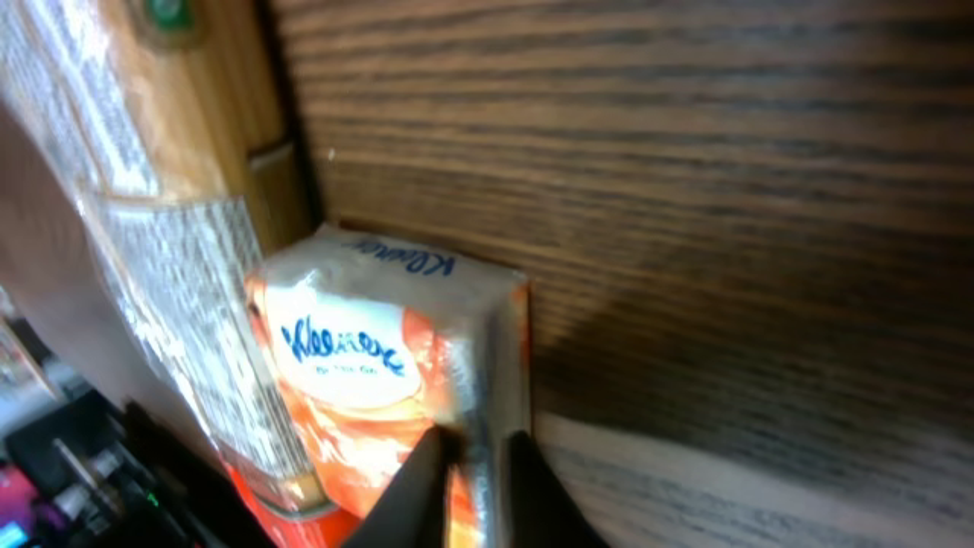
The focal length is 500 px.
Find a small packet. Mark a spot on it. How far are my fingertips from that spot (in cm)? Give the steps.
Where the fingertips would meet: pixel (481, 453), depth ≈ 9.5 cm
Small packet: pixel (390, 318), depth ≈ 8.2 cm
Forward = object depth - fingertip depth = 8.2 - 9.5 = -1.3 cm
Right of the fingertips ≈ -1.5 cm
Down from the fingertips ≈ -2.7 cm
Total distance = √(forward² + right² + down²) = √((-1.3)² + (-1.5)² + (-2.7)²) = 3.4 cm
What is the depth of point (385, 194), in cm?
9.9
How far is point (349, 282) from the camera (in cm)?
9.0
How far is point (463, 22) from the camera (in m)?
0.071
